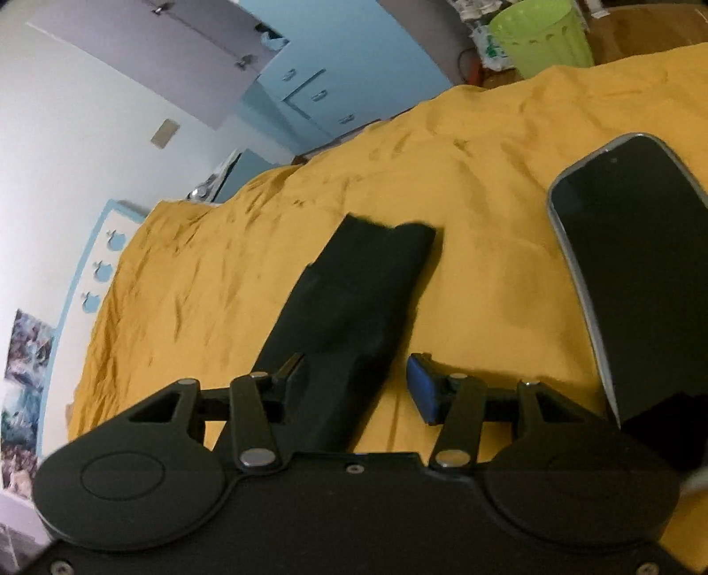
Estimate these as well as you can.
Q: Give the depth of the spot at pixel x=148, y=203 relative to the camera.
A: 54.1 in.
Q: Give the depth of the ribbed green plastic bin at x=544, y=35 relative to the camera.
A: 26.9 in.
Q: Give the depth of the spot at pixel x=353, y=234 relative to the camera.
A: 8.7 in.
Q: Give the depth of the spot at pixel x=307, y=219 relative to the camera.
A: 11.6 in.
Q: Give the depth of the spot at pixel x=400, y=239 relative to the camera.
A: 7.3 in.
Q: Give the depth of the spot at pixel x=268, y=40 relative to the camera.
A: 44.5 in.
